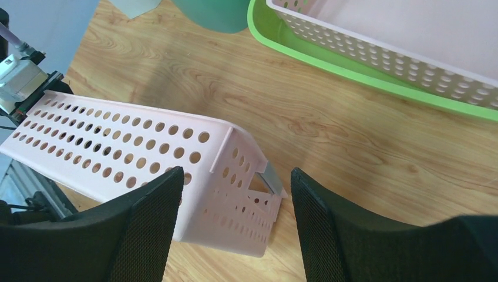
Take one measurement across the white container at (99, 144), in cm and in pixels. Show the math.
Physical span ≈ 31.2 cm
Edges: (39, 101), (275, 217)
Apparent span = sqrt((275 - 39)^2 + (217 - 101)^2) = 263 px
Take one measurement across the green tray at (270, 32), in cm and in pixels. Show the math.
Physical span ≈ 25.7 cm
Edges: (248, 14), (454, 112)
Apparent span = sqrt((454 - 248)^2 + (112 - 14)^2) = 228 px
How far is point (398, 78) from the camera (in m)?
0.299
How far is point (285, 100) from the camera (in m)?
0.375
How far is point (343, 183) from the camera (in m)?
0.315
